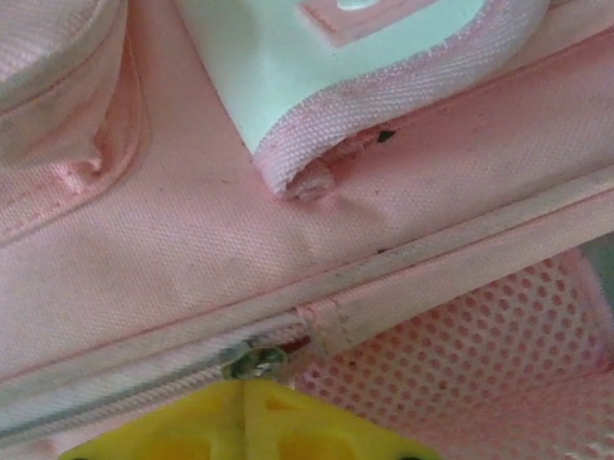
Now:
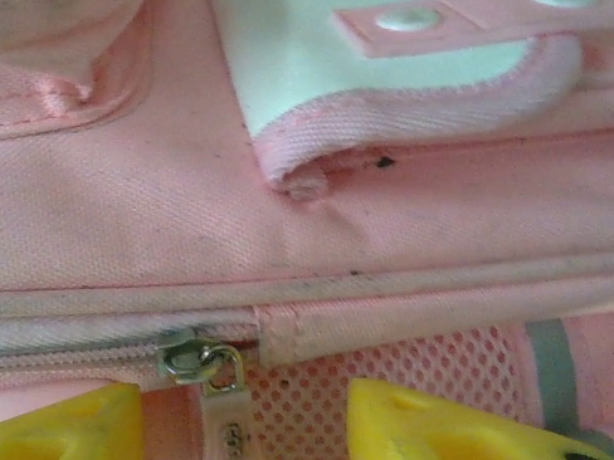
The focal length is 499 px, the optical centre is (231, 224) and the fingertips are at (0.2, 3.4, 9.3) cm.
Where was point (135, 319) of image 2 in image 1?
[194, 347]
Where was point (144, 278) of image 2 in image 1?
[191, 310]
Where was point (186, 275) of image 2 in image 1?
[228, 297]
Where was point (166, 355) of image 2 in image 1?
[231, 371]
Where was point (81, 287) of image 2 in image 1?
[141, 332]
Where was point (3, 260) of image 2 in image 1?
[71, 328]
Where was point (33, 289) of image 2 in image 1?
[103, 345]
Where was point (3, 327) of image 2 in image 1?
[88, 383]
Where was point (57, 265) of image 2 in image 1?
[116, 320]
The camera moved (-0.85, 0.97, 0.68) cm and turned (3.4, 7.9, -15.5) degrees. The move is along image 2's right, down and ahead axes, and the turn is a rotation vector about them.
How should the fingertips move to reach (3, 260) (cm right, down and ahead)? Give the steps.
Same point in image 1: (71, 328)
Lens distortion: small
Without the rotation = (71, 328) rotated by (-3.4, -7.9, 15.5) degrees = (-39, 306)
Parallax in y = 306 - 260 = 46 px
Pixels from centre = 306 - 224 = 82 px
Depth = (focal length * move down - pixels from centre * move ahead) / parallax = (499 * 0.97 - 82 * 0.68) / 46 = (484.03 - 55.76) / 46 = 428.27 / 46 = 9.3 cm
Right of the camera = (x - centre x) * depth / focal length = (3 - 231) * 9.3 / 499 = -4.2 cm
Down from the camera = (y - centre y) * depth / focal length = (260 - 224) * 9.3 / 499 = 0.7 cm
From the fingertips = (right, down, depth) - fingertips = (-4.2, 0.7, 9.3) - (0.2, 3.4, 9.3) = (-4.4, -2.7, 0.0) cm
Between the fingers? no
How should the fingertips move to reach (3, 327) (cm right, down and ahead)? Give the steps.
Same point in image 1: (88, 383)
Lens distortion: small
Without the rotation = (88, 383) rotated by (-3.4, -7.9, 15.5) degrees = (-38, 369)
Parallax in y = 369 - 327 = 42 px
Pixels from centre = 369 - 224 = 145 px
Depth = (focal length * move down - pixels from centre * move ahead) / parallax = (499 * 0.97 - 145 * 0.68) / 42 = (484.03 - 98.6) / 42 = 385.43 / 42 = 9.2 cm
Right of the camera = (x - centre x) * depth / focal length = (3 - 231) * 9.2 / 499 = -4.2 cm
Down from the camera = (y - centre y) * depth / focal length = (327 - 224) * 9.2 / 499 = 1.9 cm
From the fingertips = (right, down, depth) - fingertips = (-4.2, 1.9, 9.2) - (0.2, 3.4, 9.3) = (-4.4, -1.5, -0.1) cm
Between the fingers? maybe
